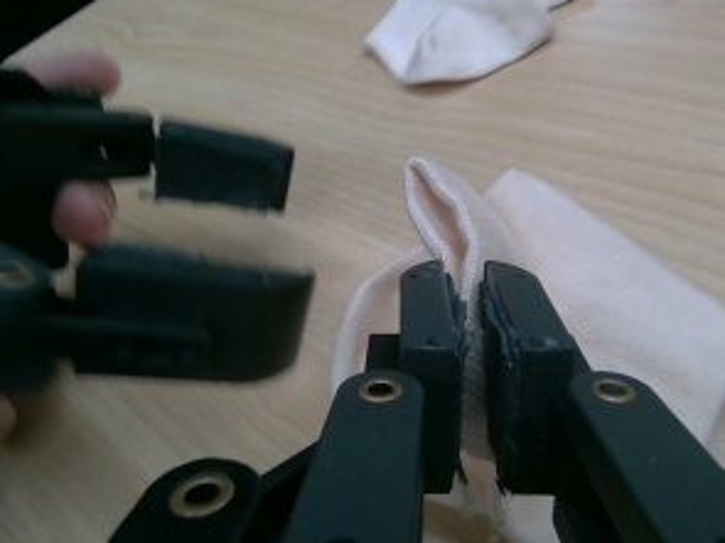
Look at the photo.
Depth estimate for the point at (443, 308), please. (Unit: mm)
75

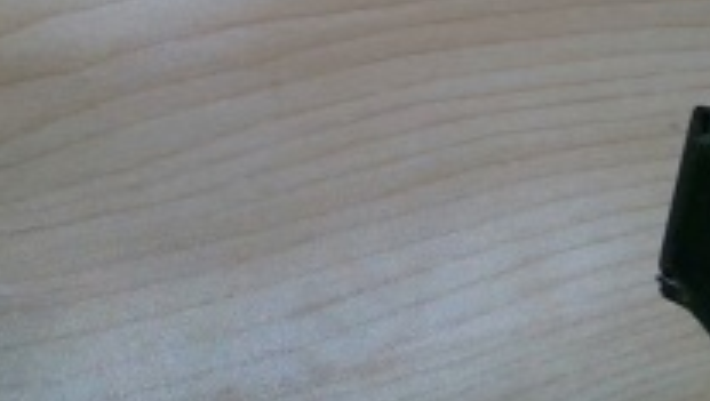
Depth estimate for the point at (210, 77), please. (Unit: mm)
142

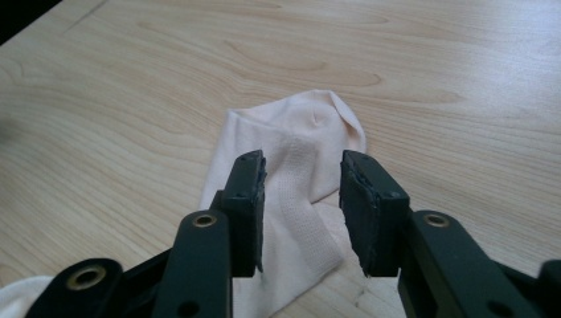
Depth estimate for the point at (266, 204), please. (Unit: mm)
164

